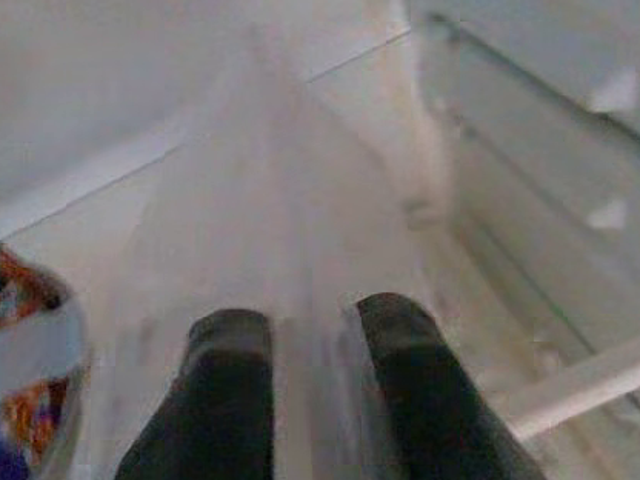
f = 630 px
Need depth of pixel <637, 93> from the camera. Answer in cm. 20.8 centimetres
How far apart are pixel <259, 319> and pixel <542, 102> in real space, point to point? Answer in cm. 20.9 centimetres
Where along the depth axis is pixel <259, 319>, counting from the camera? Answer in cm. 8.9 centimetres
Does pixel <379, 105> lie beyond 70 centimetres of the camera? no
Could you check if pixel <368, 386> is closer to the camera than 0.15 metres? yes
